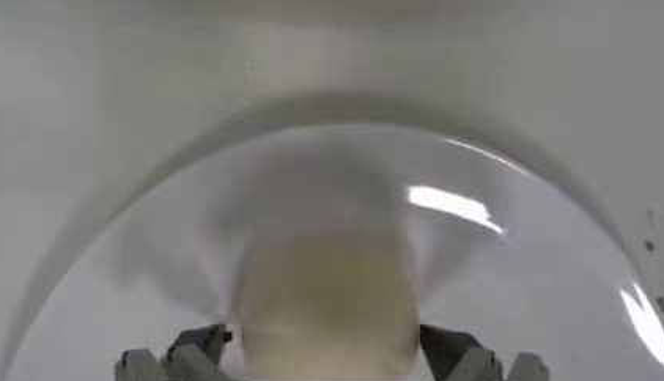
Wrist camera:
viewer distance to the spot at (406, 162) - 9.1 in
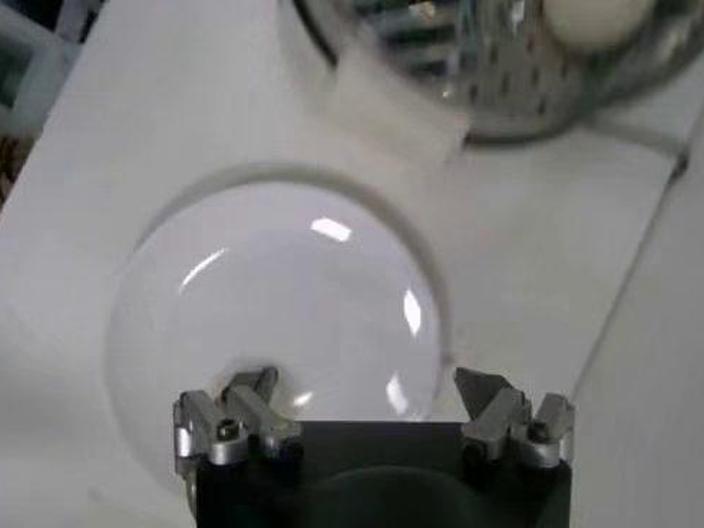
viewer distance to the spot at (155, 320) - 17.0 in
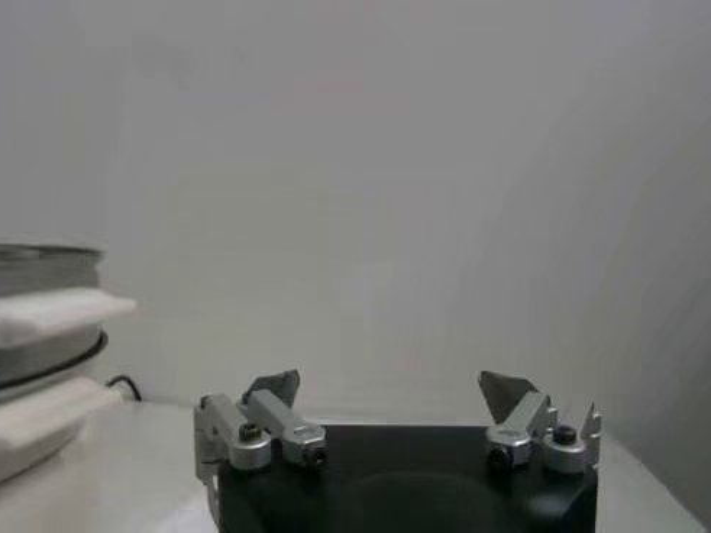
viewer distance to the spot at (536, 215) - 22.7 in
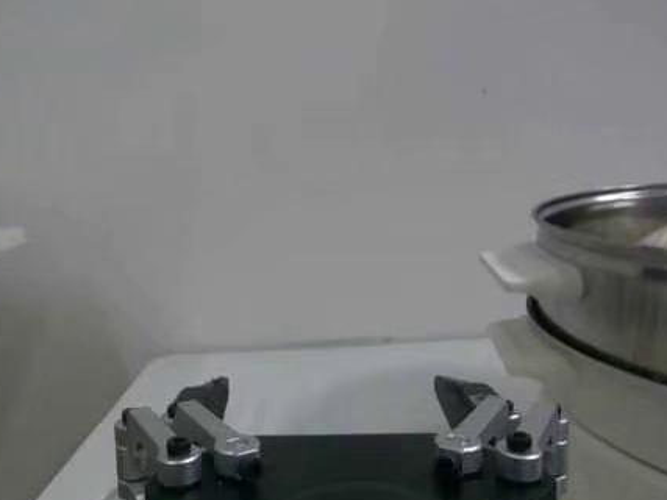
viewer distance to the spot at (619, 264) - 11.2 in
